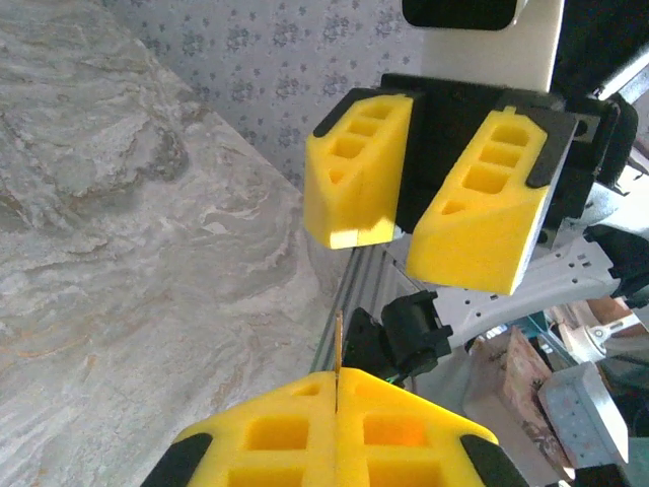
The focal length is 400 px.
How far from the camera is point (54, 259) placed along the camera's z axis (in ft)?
1.178

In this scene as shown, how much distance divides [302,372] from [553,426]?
484 mm

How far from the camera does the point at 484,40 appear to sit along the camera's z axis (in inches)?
5.65

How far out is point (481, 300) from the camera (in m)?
0.455

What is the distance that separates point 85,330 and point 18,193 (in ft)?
0.491

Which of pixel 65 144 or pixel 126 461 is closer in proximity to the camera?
pixel 126 461

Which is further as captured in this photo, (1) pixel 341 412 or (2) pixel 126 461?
(2) pixel 126 461

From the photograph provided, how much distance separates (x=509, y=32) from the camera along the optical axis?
5.43 inches

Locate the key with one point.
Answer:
(338, 345)

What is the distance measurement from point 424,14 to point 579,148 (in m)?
0.078

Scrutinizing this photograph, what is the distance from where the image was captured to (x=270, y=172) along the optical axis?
69.3 cm

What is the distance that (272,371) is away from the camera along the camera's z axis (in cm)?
45.4

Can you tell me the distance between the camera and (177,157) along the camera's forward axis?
552 millimetres

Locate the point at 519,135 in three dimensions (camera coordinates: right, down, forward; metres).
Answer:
(0.059, -0.034, 0.122)

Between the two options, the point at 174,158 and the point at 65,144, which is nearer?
the point at 65,144

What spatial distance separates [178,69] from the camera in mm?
730

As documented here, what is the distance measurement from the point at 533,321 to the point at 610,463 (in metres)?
0.452

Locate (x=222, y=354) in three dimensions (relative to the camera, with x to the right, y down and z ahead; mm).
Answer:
(-114, 117, 422)
